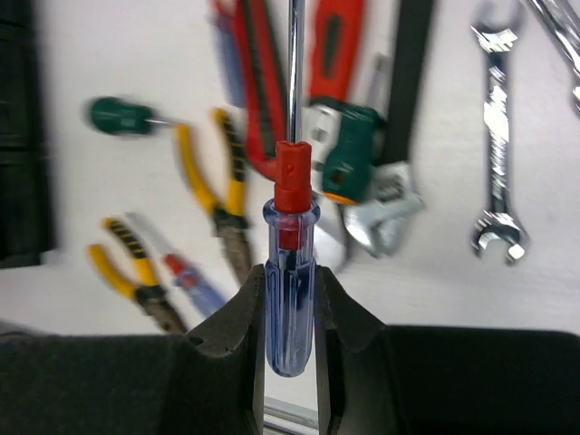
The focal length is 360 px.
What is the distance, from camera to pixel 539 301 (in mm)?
205

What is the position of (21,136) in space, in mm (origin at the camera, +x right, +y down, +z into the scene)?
(-275, -84, 355)

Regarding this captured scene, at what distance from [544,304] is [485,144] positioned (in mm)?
99

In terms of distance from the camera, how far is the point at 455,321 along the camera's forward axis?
0.739ft

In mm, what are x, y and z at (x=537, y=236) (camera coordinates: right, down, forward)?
(139, 9, 202)

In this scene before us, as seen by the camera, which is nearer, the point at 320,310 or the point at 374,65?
the point at 320,310

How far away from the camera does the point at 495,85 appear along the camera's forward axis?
0.204 m

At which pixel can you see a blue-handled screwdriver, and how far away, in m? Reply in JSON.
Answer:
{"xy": [290, 308], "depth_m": 0.130}

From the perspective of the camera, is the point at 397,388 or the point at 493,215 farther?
the point at 493,215

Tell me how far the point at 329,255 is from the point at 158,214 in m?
0.174

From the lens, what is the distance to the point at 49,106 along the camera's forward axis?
0.383 metres

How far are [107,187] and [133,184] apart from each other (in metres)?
0.038

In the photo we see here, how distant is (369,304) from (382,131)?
0.384 ft

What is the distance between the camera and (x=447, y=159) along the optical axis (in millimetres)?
219

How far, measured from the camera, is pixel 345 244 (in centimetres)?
24.1

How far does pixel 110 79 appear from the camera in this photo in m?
0.339

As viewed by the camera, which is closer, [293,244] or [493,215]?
[293,244]

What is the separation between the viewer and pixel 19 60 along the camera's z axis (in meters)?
0.352
